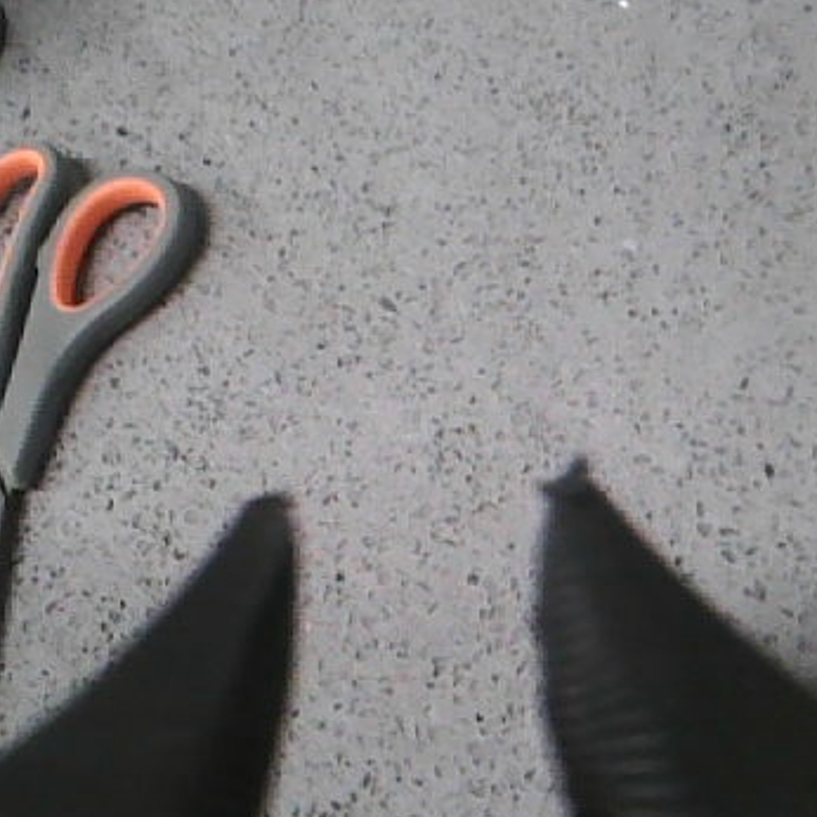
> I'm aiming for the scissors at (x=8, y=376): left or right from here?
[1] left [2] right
[1]
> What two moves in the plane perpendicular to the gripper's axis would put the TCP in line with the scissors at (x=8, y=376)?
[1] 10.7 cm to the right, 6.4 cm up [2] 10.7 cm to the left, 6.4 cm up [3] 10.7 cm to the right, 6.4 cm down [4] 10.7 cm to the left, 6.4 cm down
[4]
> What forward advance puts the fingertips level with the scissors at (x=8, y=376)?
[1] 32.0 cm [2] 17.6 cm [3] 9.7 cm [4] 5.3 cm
[2]
